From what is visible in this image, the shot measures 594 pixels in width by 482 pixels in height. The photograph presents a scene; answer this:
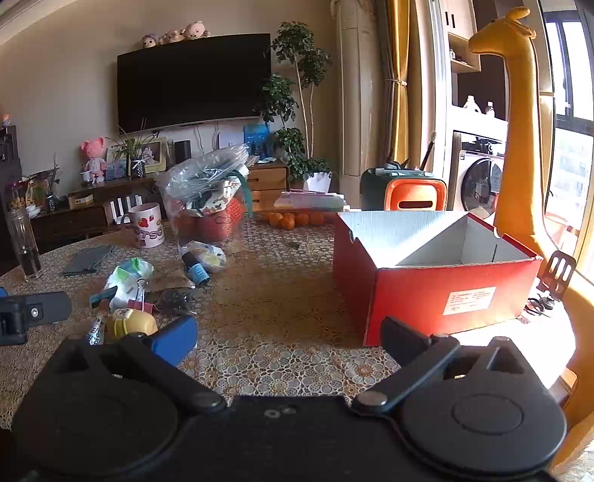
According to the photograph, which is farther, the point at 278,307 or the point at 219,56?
the point at 219,56

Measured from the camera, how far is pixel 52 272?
1.628ft

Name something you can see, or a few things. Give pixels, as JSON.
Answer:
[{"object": "table", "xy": [515, 334]}, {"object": "window", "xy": [572, 119]}]

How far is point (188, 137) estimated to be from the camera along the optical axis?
197.7cm

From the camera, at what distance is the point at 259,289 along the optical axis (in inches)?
17.88

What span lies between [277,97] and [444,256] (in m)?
1.610

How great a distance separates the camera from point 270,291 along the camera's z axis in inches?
17.61

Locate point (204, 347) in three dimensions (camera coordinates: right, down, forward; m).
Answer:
(-0.116, 0.133, 0.324)

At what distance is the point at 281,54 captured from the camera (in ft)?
5.398

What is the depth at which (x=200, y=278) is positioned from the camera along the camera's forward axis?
1.459 ft

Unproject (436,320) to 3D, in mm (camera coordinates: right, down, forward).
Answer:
(174, 97, 311)

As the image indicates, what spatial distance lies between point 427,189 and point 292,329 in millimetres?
475

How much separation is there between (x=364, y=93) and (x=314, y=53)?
43.7 cm

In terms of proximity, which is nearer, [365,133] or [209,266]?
[209,266]

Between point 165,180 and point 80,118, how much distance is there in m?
2.036

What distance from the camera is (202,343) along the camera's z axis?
33.0cm

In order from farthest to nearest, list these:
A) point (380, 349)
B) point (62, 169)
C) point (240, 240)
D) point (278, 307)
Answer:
point (62, 169) > point (240, 240) > point (278, 307) > point (380, 349)

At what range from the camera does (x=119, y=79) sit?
1598 mm
